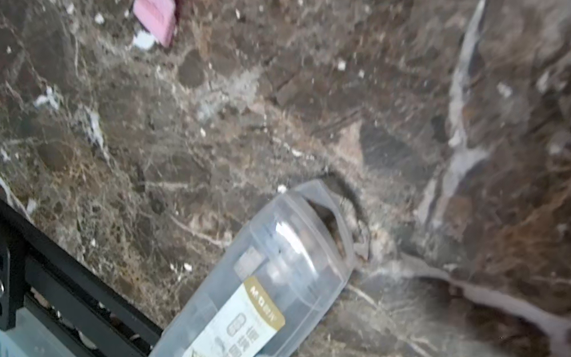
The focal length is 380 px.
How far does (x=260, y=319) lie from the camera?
152mm

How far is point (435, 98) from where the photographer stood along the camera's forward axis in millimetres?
119

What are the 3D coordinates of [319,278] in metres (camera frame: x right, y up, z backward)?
(0.013, -0.033, -0.136)

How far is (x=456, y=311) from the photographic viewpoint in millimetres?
125

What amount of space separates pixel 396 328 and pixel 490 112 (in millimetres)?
79

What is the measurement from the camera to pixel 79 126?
0.240 m

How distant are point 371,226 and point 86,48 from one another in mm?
183

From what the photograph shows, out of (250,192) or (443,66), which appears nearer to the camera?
(443,66)

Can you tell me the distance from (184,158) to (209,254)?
4.4 cm

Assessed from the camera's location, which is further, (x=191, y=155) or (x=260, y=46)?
(x=191, y=155)

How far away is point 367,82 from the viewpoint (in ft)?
0.436

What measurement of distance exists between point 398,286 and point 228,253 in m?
0.068

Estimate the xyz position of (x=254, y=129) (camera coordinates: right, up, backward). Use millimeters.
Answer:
(-12, 19, -166)

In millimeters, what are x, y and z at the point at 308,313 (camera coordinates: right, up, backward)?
(10, -46, -142)

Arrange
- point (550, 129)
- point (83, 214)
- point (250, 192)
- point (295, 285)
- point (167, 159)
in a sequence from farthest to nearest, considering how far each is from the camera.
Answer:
point (83, 214) > point (167, 159) > point (250, 192) > point (295, 285) > point (550, 129)

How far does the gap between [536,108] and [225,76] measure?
0.122m

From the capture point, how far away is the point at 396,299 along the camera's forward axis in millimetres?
138

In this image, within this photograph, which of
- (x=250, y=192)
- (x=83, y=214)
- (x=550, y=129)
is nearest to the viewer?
(x=550, y=129)

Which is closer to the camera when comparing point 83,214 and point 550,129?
point 550,129

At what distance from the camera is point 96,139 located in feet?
0.760

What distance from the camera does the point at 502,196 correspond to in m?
0.111

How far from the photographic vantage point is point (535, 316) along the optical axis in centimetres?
11.0

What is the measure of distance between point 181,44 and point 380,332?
0.475 ft
